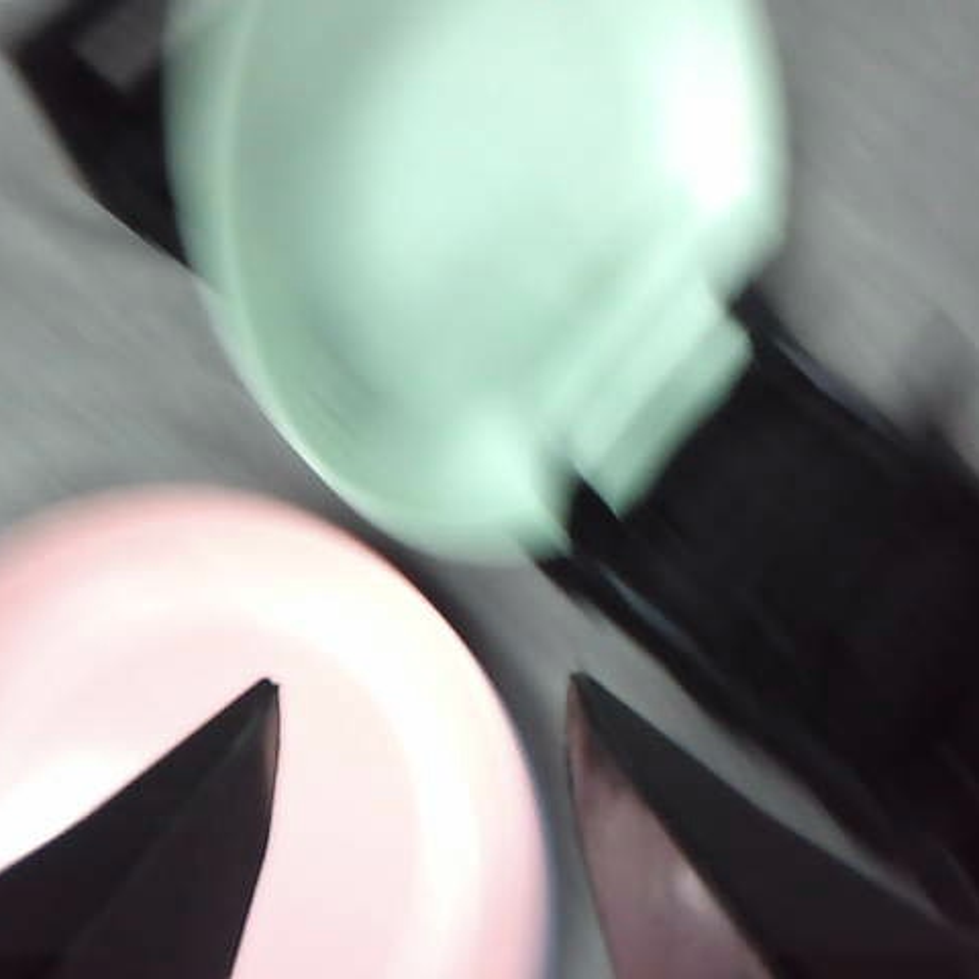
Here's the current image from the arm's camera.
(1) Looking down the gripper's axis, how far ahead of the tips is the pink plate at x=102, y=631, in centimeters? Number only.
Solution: 17.0
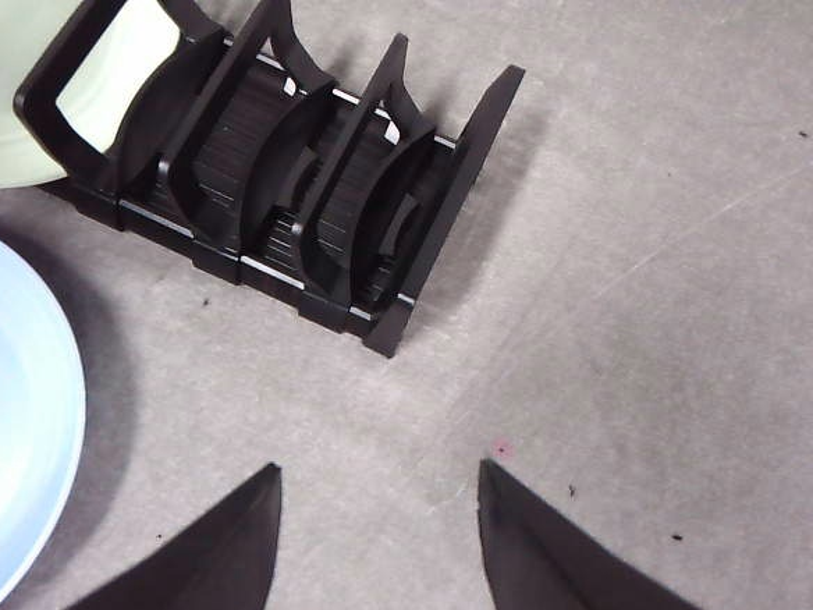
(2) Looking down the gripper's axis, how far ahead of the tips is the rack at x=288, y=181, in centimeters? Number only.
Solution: 21.2
